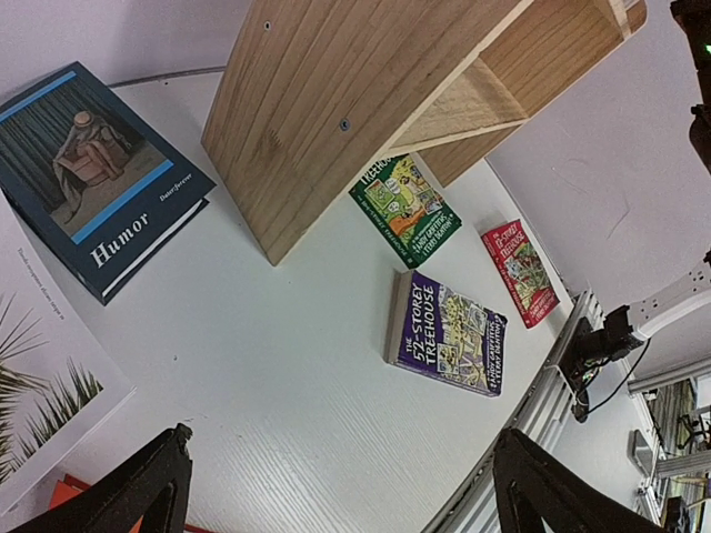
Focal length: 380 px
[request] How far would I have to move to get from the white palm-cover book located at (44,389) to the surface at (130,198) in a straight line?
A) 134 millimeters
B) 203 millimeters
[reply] B
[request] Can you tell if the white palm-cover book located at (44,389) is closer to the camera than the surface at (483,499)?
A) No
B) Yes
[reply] B
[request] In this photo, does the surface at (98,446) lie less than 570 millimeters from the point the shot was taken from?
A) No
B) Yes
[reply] B
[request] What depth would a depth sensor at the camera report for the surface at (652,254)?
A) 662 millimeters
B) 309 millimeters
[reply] A
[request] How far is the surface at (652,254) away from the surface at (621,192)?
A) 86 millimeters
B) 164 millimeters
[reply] B
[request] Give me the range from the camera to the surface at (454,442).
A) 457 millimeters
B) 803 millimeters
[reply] A
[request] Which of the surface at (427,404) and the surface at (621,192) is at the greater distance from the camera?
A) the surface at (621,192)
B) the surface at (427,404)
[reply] A
